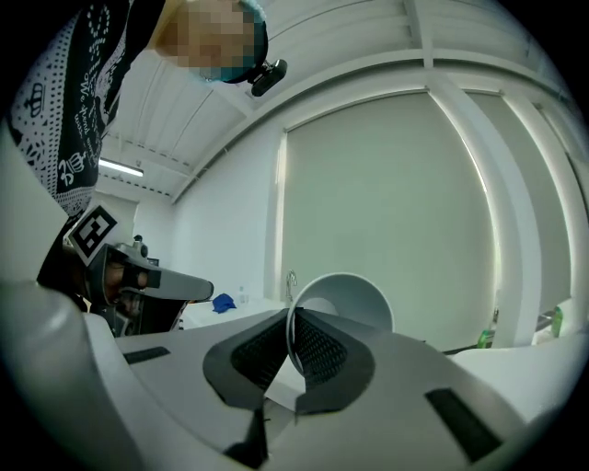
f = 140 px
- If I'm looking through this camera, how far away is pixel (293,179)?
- Roughly 119.0 centimetres from the viewpoint.
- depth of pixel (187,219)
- Close to 221.1 centimetres.
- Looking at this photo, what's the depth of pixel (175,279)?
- 11.9 centimetres from the camera.
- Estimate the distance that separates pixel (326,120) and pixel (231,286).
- 183.6 centimetres
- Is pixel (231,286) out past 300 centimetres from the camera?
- No
